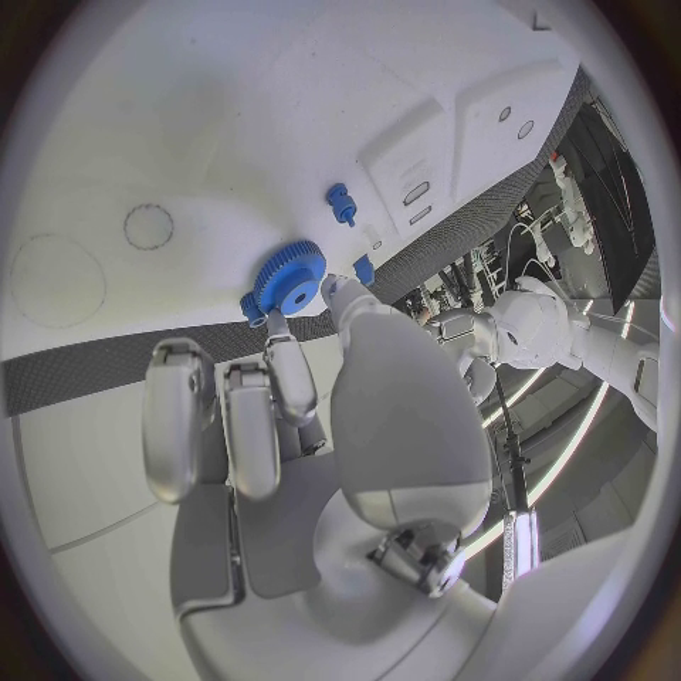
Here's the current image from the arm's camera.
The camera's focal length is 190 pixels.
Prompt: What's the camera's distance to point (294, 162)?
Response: Roughly 76 millimetres.

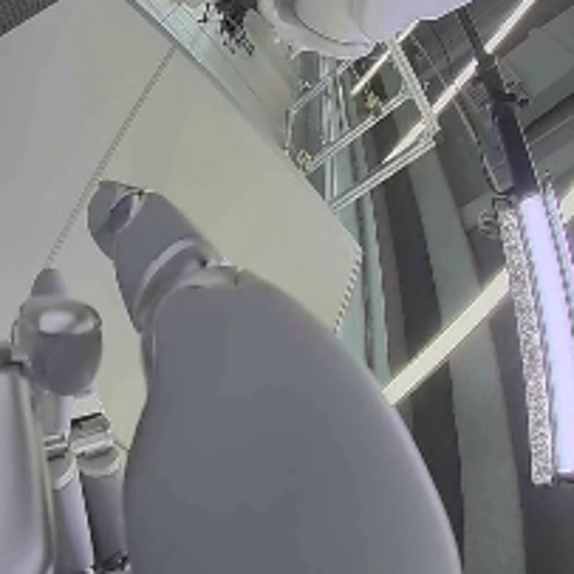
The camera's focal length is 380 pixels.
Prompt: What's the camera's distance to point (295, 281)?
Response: Roughly 1396 millimetres.

